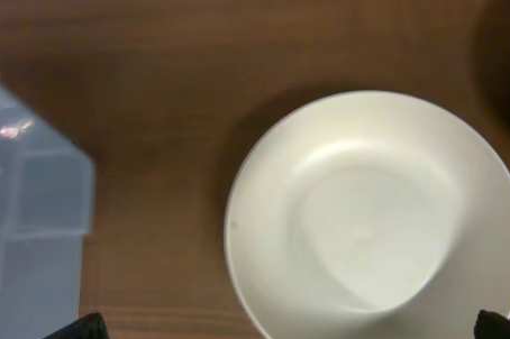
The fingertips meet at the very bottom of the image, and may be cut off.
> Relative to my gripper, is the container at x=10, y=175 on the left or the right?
Left.
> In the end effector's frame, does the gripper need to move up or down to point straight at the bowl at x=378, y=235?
Down.
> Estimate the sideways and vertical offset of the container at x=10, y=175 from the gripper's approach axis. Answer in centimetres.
Left by 23.2 centimetres / down by 3.6 centimetres.
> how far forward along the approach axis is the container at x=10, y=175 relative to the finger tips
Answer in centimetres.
Roughly 21.4 centimetres.
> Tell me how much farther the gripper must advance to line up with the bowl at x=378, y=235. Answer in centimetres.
Roughly 18.0 centimetres.
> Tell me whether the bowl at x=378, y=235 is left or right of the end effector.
Right.
